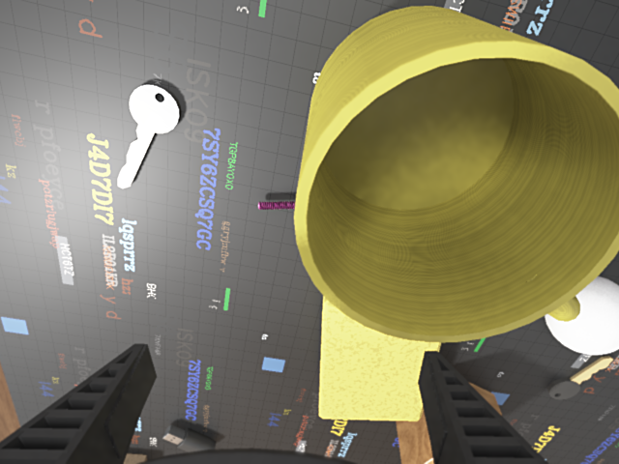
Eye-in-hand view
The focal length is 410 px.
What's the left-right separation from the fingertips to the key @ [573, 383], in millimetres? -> right: 170 millimetres
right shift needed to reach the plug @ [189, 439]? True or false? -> false
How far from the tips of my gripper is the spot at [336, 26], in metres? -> 0.122 metres
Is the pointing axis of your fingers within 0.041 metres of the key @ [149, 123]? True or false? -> false
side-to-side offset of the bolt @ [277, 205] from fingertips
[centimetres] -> left: 1.2 centimetres
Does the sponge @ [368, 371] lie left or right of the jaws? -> right
